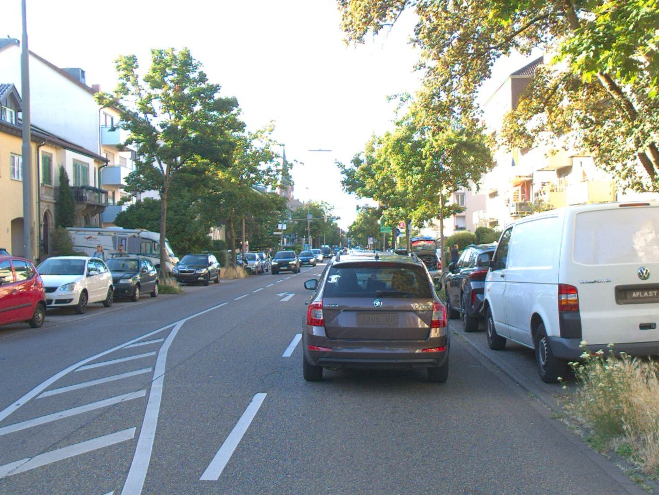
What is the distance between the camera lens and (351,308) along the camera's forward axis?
26.3 feet

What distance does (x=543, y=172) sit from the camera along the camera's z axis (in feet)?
186

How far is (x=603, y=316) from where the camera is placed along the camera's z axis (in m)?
7.92

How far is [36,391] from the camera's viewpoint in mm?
8751

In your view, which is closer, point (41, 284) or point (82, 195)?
point (41, 284)

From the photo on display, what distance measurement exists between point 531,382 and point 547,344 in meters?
0.47

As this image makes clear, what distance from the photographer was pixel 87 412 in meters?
7.37

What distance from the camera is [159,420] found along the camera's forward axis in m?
6.92

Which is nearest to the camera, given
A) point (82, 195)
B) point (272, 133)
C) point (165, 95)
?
point (165, 95)

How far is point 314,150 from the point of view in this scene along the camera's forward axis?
172ft

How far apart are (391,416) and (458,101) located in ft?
39.3

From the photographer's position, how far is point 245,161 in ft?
152

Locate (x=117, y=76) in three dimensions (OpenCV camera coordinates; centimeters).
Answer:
(-801, -618, 2921)

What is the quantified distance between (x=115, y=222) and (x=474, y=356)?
1937 inches

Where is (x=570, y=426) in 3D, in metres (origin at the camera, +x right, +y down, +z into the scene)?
(2.18, 1.54, 6.76)

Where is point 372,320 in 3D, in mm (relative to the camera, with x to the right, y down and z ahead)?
(462, 733, 8049)

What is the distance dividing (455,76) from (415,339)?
10018 mm

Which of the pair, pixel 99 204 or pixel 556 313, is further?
pixel 99 204

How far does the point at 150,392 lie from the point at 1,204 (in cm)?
3580

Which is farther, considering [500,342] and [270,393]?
[500,342]

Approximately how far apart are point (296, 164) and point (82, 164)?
15139 mm

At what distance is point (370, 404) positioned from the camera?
7.63m

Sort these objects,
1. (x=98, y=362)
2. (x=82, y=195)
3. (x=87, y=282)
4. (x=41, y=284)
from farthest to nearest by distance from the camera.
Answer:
(x=82, y=195)
(x=87, y=282)
(x=41, y=284)
(x=98, y=362)
